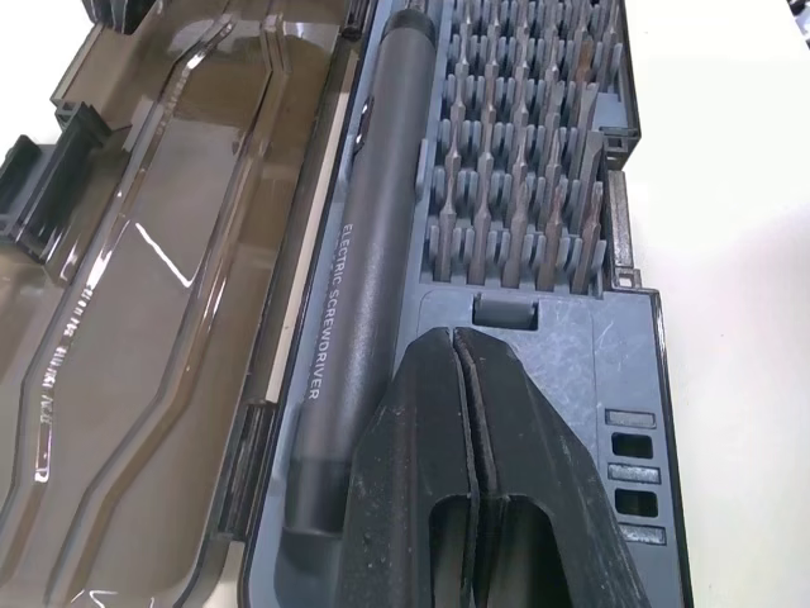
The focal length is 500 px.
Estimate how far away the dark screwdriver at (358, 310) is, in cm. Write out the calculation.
Real span ≈ 1.6 cm
Endpoints: (327, 303), (399, 319)
Span in the image = √((399 − 327)² + (319 − 303)²) = 74 px
Depth = focal length × real span / span in the image = 500 × 1.6 / 74 = 10.8 cm
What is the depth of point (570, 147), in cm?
15.0
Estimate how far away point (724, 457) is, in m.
0.114
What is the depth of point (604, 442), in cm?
9.7
